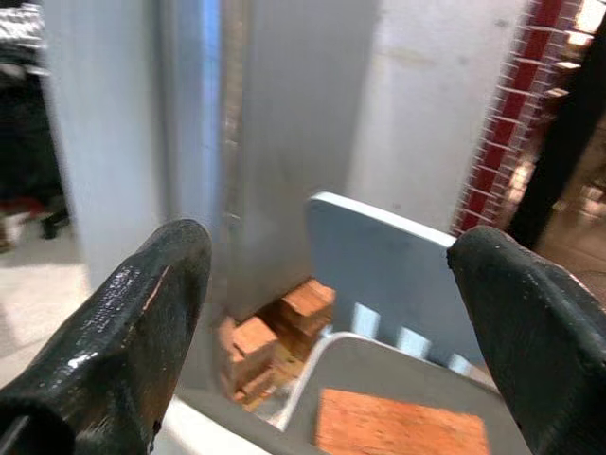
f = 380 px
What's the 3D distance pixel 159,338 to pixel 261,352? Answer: The distance is about 878 millimeters.
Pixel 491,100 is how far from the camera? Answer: The camera is 766 millimeters from pixel 491,100.
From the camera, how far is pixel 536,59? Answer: I'd estimate 673 millimeters.
